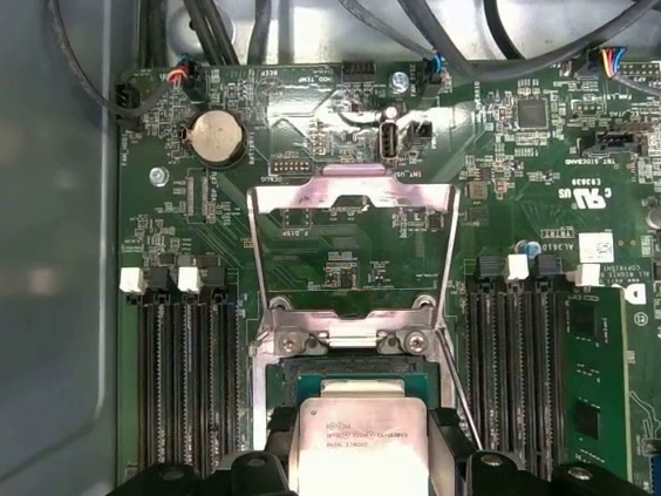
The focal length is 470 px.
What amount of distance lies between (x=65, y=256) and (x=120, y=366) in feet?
0.16

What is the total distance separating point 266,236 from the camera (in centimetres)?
17.9

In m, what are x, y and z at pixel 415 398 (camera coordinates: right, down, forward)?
(0.029, 0.050, 0.156)

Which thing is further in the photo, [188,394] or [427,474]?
[188,394]

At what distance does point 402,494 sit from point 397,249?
8.5 cm

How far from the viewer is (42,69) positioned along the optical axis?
0.14 metres

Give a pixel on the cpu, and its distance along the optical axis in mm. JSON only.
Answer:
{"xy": [354, 462], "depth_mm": 153}

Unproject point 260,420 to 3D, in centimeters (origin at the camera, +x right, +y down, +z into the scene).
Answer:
(-2.6, 6.4, 17.4)

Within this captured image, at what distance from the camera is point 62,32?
144 millimetres

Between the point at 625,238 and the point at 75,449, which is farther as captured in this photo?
the point at 625,238

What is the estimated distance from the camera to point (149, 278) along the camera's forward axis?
0.17 meters

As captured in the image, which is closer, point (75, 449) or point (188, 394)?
point (75, 449)

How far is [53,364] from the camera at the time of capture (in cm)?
14.4

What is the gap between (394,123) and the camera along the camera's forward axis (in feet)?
0.54

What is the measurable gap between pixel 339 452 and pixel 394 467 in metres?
0.02

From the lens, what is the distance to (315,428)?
0.15 metres

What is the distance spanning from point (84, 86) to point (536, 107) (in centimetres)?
16.3

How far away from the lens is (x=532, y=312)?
0.17 meters
